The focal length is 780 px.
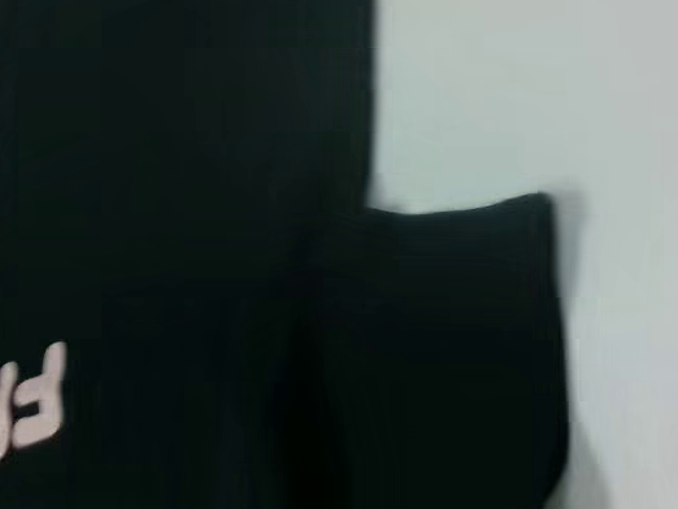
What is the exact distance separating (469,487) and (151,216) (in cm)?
21.3

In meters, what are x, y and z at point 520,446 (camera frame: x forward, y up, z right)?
(0.247, -0.061, 0.057)

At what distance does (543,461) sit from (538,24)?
0.160m

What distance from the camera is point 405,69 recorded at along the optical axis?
1.073ft

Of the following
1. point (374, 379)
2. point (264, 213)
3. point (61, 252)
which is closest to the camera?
point (374, 379)

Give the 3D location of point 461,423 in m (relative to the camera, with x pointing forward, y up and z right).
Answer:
(0.260, -0.057, 0.041)

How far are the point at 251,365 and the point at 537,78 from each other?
0.156 m

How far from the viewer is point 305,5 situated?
0.374 meters

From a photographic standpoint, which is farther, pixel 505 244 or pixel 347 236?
pixel 347 236

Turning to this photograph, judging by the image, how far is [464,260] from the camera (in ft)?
0.918

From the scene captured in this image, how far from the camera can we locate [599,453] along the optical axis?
23.3cm

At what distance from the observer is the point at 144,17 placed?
1.469 ft

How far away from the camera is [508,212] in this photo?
0.276 m

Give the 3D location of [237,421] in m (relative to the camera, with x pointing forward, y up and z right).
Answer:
(0.313, -0.067, -0.041)

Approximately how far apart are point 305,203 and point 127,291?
0.107 metres

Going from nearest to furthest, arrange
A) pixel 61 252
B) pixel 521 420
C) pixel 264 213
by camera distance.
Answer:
1. pixel 521 420
2. pixel 264 213
3. pixel 61 252

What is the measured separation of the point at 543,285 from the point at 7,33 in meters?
0.425

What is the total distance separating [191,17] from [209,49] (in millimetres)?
30

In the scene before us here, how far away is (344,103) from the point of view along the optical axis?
34.0 cm

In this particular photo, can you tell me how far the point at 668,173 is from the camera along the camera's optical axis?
0.818ft

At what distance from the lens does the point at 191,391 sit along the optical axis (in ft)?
1.091

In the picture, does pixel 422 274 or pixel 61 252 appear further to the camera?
pixel 61 252

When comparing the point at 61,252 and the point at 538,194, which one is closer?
the point at 538,194
